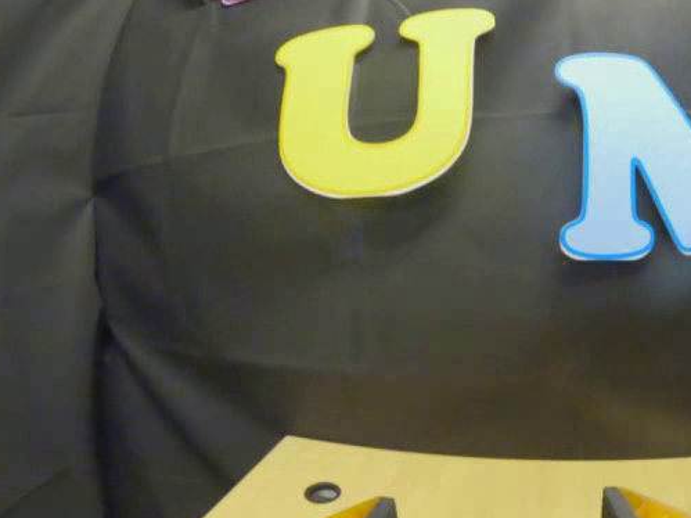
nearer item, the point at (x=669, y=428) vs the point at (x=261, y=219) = The point at (x=669, y=428).
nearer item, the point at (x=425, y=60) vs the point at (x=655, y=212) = The point at (x=655, y=212).
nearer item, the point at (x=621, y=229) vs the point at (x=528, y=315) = The point at (x=621, y=229).
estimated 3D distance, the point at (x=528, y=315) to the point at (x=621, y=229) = 0.190 m.
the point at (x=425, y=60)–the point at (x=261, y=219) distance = 0.398 m.
